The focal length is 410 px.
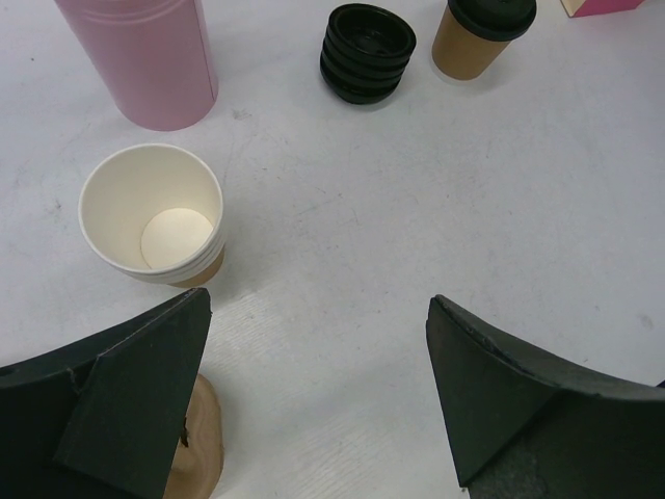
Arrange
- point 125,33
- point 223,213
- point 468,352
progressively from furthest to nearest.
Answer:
point 125,33, point 223,213, point 468,352

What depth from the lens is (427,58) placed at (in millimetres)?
477

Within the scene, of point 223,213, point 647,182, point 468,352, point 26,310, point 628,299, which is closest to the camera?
point 468,352

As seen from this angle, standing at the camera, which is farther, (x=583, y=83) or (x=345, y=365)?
(x=583, y=83)

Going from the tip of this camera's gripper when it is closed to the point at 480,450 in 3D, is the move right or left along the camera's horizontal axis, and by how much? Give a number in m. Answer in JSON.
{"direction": "right", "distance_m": 0.040}

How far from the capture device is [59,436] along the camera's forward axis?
6.9cm

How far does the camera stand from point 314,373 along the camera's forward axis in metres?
0.369

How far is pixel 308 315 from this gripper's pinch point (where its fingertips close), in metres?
0.236

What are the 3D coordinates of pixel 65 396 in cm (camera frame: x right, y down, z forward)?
(-4.6, 2.5, 7.0)

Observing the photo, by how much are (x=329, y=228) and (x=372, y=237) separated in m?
0.044

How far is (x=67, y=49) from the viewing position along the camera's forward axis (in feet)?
1.367

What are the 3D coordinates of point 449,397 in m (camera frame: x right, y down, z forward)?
(0.035, 0.042, 0.120)

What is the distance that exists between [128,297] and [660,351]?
0.530 metres

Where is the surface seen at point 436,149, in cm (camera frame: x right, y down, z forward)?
(11.7, -11.5, 44.6)

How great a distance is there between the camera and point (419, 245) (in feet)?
1.359

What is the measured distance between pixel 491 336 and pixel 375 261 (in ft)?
0.997

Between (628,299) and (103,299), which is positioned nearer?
(103,299)

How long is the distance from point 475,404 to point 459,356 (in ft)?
0.048

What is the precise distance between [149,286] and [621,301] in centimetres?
47.7

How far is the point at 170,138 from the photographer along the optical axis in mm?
408

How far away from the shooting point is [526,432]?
0.072m

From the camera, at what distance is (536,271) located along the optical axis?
425 millimetres

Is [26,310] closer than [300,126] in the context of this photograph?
Yes

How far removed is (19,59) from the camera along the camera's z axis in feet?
1.334

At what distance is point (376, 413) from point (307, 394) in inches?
2.57

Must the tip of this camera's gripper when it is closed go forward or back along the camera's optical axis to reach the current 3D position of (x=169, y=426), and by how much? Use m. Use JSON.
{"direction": "back", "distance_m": 0.034}

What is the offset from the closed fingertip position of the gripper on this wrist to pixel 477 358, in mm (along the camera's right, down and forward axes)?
(40, 7, -53)
